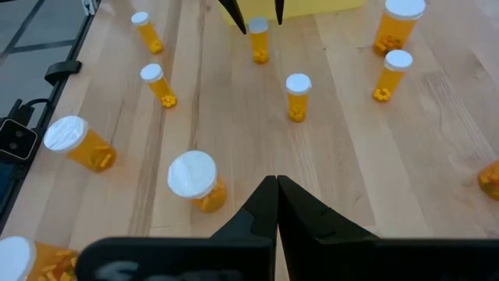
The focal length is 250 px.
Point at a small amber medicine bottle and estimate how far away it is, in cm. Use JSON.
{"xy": [398, 15], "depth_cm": 29.6}
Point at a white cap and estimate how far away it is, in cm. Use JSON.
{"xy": [192, 168], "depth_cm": 22.9}
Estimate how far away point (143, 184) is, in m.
0.301
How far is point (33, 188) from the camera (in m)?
0.318
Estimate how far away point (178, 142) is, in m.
0.325
